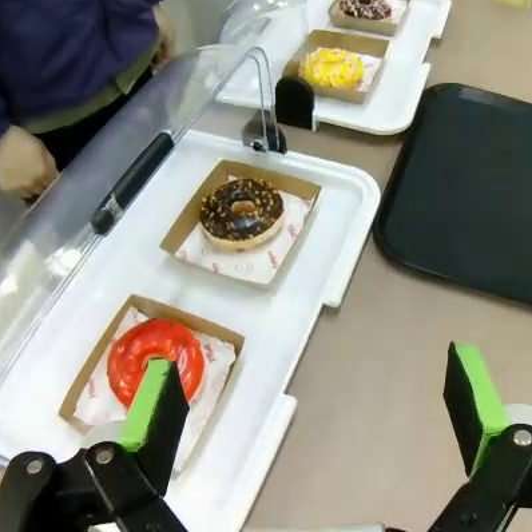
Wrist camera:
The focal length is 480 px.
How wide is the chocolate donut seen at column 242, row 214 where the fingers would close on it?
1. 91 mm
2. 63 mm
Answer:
1
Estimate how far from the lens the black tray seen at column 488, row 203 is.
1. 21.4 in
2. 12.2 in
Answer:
1
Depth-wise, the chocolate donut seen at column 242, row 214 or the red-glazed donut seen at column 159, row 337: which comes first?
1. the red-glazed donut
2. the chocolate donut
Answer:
1
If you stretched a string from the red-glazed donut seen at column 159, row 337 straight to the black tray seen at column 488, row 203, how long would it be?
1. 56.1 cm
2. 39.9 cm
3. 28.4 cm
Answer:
2
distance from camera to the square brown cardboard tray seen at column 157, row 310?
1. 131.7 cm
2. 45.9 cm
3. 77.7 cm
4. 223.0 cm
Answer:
2
